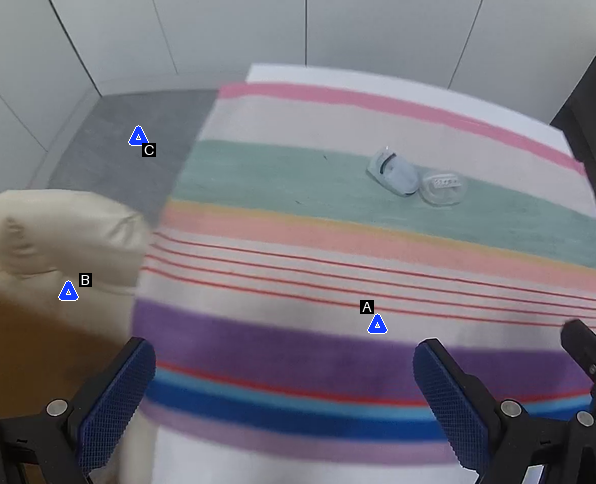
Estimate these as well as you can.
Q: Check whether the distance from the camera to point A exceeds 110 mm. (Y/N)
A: Y
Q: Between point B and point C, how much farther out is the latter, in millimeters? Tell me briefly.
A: That's about 679 mm.
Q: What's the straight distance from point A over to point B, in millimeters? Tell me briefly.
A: That's roughly 310 mm.
